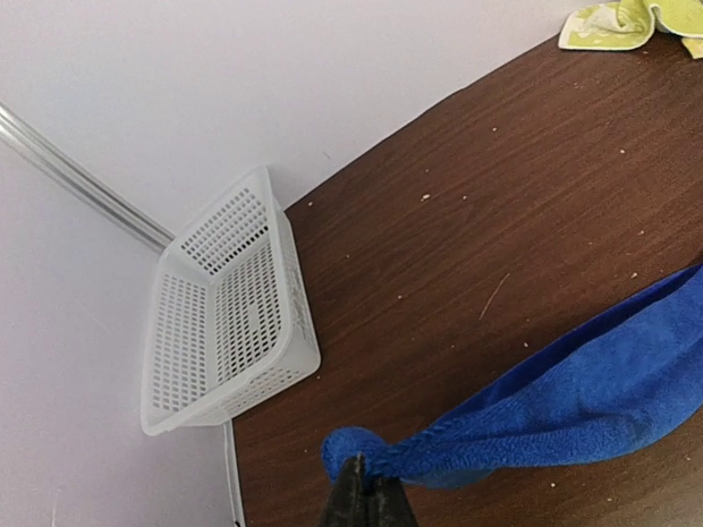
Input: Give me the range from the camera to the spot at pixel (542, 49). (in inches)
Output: about 20.0 in
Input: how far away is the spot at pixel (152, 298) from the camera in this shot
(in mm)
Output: about 548 mm
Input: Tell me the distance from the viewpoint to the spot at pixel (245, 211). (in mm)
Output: about 595 mm
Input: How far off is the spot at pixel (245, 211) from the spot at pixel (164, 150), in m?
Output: about 0.165 m
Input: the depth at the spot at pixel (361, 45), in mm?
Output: about 491 mm
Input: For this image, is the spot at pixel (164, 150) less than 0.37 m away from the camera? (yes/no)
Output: no
